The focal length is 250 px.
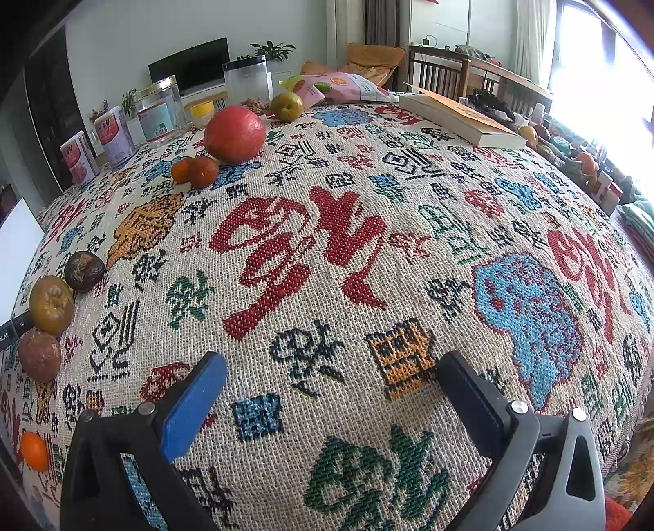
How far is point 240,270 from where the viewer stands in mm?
147

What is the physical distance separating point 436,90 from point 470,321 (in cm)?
217.1

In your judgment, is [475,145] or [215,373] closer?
[215,373]

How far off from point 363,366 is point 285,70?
2873mm

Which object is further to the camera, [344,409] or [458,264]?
[458,264]

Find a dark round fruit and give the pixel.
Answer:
[84, 271]

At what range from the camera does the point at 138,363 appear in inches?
4.29

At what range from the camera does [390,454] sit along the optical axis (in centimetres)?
8.5

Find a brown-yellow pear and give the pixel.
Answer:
(51, 303)

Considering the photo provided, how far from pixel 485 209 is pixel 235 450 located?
241 mm

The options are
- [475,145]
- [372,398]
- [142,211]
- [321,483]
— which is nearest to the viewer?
[321,483]

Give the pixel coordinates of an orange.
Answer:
(34, 450)

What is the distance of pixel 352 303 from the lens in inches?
5.17

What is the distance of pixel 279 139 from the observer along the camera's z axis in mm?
272

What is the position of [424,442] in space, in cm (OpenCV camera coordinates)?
(4.0, 7.0, 8.7)

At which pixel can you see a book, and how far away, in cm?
(462, 119), 27.1 cm

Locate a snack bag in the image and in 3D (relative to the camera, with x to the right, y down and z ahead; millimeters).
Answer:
(343,87), at (23, -340, 345)

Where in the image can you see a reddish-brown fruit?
(39, 355)

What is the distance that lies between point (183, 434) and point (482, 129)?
1.352 feet

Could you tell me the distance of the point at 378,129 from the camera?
0.929 feet

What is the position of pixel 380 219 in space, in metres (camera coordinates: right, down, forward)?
(0.035, -0.043, 0.170)

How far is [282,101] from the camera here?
0.950 feet

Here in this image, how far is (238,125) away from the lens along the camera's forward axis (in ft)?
0.650
